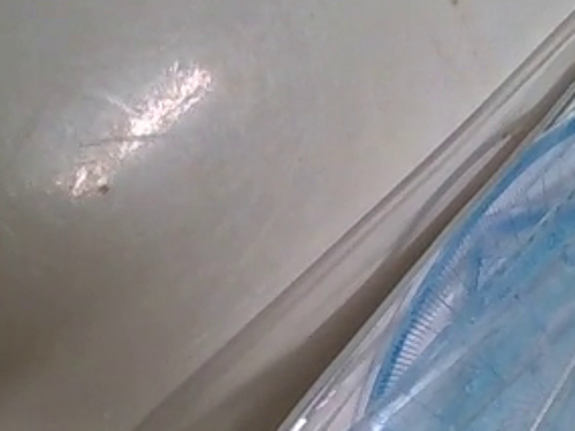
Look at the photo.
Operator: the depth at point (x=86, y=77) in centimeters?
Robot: 7.2 cm
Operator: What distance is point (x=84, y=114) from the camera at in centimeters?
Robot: 7.2 cm
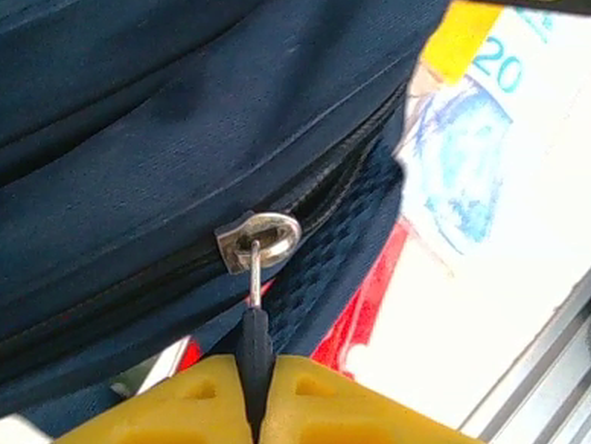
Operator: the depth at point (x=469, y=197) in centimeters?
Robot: 30.7 cm
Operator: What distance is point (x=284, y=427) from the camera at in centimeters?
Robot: 7.2 cm
